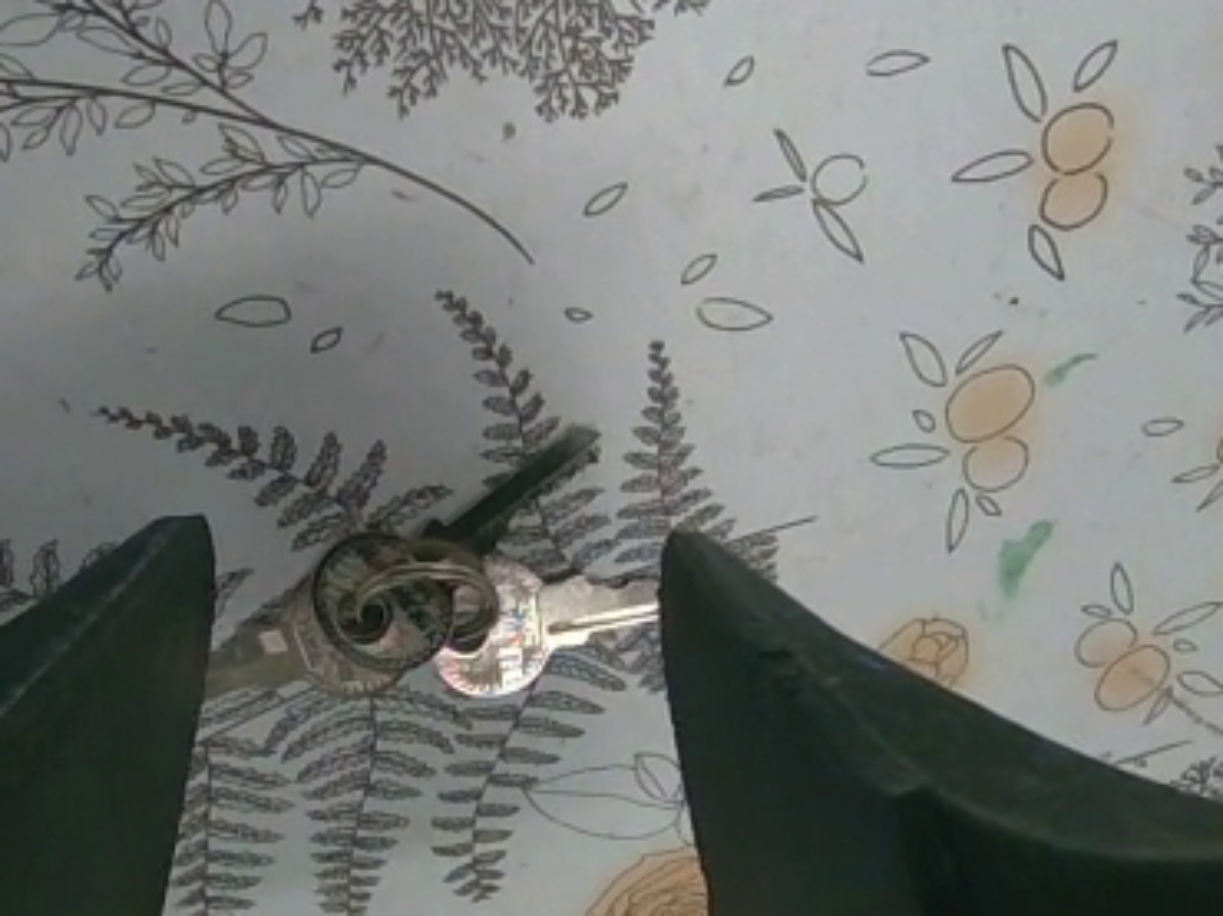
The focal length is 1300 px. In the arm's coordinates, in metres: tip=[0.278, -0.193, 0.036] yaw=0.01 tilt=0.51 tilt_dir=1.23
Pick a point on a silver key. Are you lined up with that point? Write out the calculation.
Silver key: pixel (547, 616)
Where the gripper would land: (405, 482)
Error right in the image: about 0.019 m
Error up in the image: about -0.022 m
Image right, in the arm's axes = (cos(yaw), sin(yaw)) = (cos(0.01), sin(0.01)) = (1.000, 0.010)
Image up, in the arm's axes = (-sin(yaw), cos(yaw)) = (-0.010, 1.000)
Move = error right * image right + error up * image up = 0.019 * (1.000, 0.010) + (-0.022) * (-0.010, 1.000) = (0.019, -0.022) m
Goal = tip + move = (0.278, -0.193) + (0.019, -0.022) = (0.297, -0.215) m
Distance to move = sqrt(0.019^2 + (-0.022)^2) = 0.029 m
Lined up (within 0.02 m)? 0.029 >= 0.02, so no
